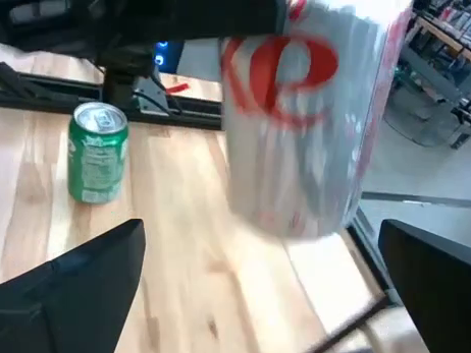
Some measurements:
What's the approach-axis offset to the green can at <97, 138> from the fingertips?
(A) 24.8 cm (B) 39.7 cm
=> (A)
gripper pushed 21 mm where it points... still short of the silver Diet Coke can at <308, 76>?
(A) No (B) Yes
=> (A)
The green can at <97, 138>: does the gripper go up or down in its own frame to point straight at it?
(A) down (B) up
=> (A)
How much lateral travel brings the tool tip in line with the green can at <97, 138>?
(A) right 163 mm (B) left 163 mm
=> (B)
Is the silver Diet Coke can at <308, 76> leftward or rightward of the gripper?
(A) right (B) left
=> (A)
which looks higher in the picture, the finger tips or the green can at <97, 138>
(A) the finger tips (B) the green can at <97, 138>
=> (B)
